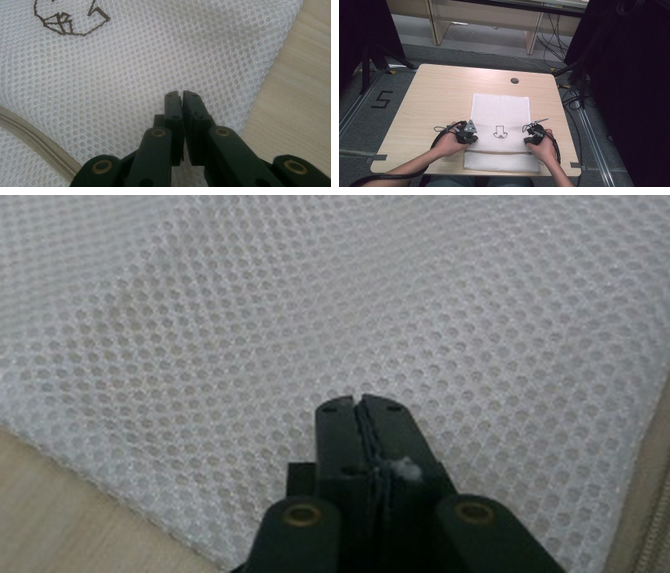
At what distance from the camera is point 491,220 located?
156 mm

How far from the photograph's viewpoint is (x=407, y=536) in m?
0.076

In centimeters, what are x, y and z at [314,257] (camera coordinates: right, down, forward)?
(-0.7, -4.1, 15.6)

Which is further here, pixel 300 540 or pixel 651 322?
pixel 651 322

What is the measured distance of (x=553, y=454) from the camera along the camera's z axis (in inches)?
4.85

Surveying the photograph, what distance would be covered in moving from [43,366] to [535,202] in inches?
6.24

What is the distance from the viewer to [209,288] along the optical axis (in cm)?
14.9

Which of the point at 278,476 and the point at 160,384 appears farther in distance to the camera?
the point at 160,384

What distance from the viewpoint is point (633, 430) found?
130mm

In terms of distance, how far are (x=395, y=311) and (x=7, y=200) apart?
13.8cm

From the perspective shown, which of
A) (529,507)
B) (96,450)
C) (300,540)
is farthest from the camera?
(96,450)

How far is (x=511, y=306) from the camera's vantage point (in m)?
0.144

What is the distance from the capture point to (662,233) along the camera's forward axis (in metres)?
0.146

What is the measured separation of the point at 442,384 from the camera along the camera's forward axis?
123 millimetres

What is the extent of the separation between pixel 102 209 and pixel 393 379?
11.5 cm

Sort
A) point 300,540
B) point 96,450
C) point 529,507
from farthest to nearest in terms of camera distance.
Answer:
point 96,450, point 529,507, point 300,540

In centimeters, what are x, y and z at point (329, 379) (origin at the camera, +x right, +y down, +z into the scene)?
(-0.2, -0.1, 14.0)

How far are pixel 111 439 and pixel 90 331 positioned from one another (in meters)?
0.034

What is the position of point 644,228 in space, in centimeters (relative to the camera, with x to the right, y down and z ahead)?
(9.1, -4.6, 14.6)

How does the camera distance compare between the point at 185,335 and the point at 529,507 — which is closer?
the point at 529,507

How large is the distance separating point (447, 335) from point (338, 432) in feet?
0.214

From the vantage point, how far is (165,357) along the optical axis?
0.465 feet

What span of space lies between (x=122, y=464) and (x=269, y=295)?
0.217 feet
